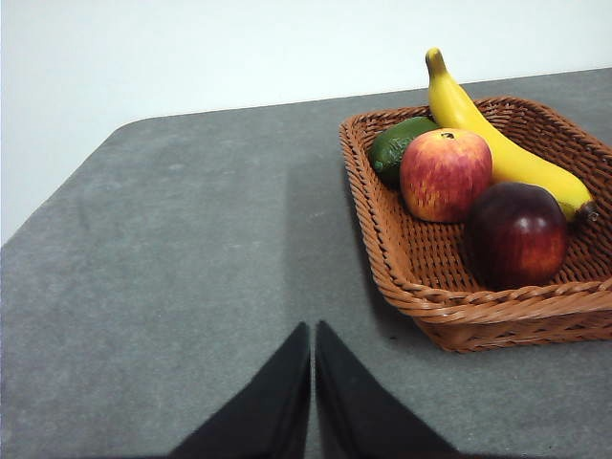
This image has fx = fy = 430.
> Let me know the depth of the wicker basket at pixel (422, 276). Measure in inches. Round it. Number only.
12
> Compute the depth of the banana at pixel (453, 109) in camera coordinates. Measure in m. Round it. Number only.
0.39
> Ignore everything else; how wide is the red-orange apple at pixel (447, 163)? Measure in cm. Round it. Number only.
7
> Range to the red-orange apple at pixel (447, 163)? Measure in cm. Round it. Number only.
32
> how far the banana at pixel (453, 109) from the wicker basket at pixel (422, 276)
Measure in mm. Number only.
176
